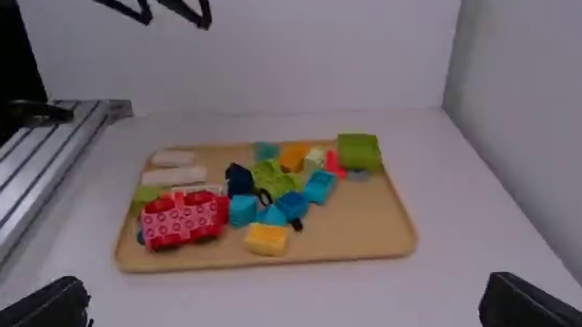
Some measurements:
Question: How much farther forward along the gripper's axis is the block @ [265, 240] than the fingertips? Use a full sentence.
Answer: In the pointing direction, the distance still to close between the jaws and the block @ [265, 240] is 33.0 centimeters.

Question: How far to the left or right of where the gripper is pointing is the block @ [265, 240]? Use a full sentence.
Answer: Laterally, the block @ [265, 240] lies away from the gripper tips by 2.5 centimeters left.

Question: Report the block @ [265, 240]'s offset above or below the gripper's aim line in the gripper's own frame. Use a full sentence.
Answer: The up/down move of the end effector in its own frame that lines it up with the block @ [265, 240] is 24.9 centimeters down.

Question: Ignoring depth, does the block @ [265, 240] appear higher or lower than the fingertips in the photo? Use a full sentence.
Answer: In the photo, the block @ [265, 240] appears higher than the fingertips.

